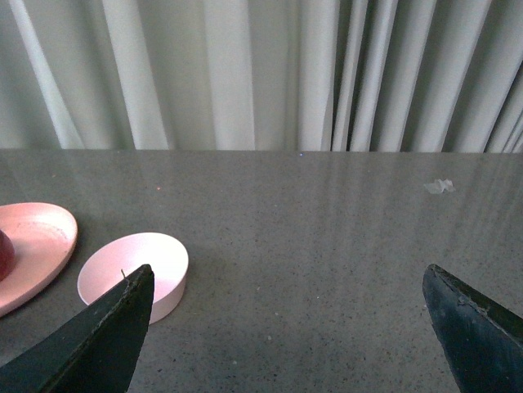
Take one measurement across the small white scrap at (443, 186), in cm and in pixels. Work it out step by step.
True span ≈ 5.2 cm
Edge pixels: (425, 186), (453, 186)
Apparent span = 453 - 425 = 28 px
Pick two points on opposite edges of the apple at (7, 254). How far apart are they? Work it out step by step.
True span ≈ 5.1 cm
Edge pixels: (7, 236), (7, 275)
Apparent span = 275 - 236 = 39 px
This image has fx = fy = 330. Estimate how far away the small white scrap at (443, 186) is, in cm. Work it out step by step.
Distance = focal length · true span / apparent span = 330 · 5.2 / 28 = 61.3 cm
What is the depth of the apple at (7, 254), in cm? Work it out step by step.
Distance = focal length · true span / apparent span = 330 · 5.1 / 39 = 43.2 cm
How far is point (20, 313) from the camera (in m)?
0.361
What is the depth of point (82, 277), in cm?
36.0
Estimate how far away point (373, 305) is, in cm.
36.8
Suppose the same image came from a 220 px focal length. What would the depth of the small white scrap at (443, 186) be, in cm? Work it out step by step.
Distance = focal length · true span / apparent span = 220 · 5.2 / 28 = 40.9 cm
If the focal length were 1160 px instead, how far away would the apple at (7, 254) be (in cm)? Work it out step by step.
Distance = focal length · true span / apparent span = 1160 · 5.1 / 39 = 151.7 cm
